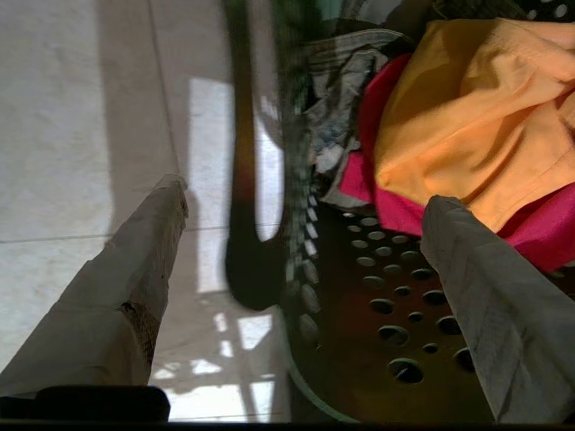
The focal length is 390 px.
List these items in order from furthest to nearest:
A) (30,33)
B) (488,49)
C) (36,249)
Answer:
(36,249), (30,33), (488,49)

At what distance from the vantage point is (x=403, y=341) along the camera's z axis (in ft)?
0.846

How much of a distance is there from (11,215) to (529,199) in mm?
584

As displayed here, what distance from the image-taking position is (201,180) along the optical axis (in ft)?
1.621

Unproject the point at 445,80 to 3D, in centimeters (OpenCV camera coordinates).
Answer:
(10.7, -9.2, 27.2)

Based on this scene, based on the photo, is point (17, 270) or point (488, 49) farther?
point (17, 270)

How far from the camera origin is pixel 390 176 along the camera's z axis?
294 millimetres

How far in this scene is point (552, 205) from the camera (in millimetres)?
272

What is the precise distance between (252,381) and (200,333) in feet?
0.417

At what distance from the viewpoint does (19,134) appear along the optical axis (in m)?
0.450

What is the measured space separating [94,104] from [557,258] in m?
0.474

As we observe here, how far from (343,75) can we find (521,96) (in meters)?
0.154

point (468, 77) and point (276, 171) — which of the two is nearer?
point (468, 77)

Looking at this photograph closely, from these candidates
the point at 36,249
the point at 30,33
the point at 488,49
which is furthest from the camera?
the point at 36,249

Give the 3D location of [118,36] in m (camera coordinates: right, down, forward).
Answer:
(-0.186, -0.196, 0.419)

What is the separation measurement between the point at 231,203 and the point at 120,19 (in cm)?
24.7

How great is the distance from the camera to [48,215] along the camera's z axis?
0.506 meters

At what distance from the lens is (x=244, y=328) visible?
613 millimetres

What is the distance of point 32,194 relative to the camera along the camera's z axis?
488 mm

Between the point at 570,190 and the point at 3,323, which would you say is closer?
the point at 570,190

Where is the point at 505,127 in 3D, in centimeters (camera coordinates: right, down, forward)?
(14.4, -5.8, 26.5)

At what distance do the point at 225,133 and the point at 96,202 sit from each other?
7.63 inches

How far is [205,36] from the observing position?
16.92 inches
